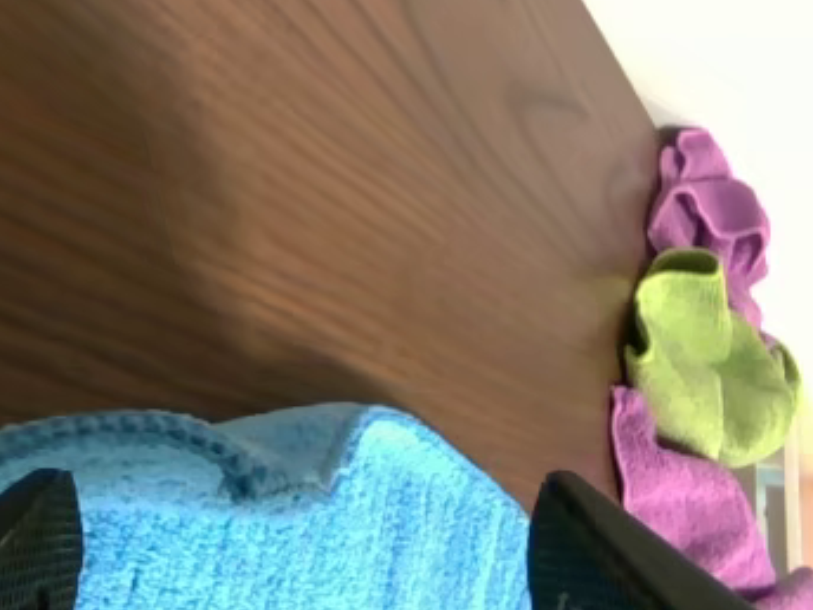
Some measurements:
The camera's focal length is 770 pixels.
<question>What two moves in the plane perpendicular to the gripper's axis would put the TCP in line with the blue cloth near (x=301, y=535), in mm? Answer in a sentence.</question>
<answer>To line the gripper up with the blue cloth near (x=301, y=535) in its own frame, it should move 1 mm right and 78 mm down.</answer>
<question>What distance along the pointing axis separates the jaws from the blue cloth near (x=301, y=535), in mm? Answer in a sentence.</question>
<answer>The forward offset of the blue cloth near (x=301, y=535) from the gripper's fingertips along the tool axis is 68 mm.</answer>
